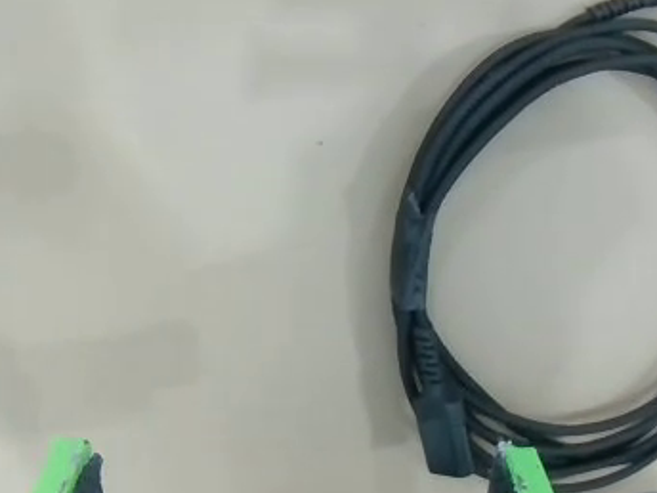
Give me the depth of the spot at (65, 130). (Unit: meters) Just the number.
0.253
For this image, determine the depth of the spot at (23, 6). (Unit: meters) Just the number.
0.246
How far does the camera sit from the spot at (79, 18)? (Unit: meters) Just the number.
0.242
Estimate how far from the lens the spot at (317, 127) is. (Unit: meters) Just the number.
0.236
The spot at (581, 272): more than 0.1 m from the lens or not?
yep
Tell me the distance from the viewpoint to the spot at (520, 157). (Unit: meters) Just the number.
0.226
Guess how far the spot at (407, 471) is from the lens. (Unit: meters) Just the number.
0.259
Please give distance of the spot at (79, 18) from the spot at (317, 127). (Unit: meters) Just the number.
0.101
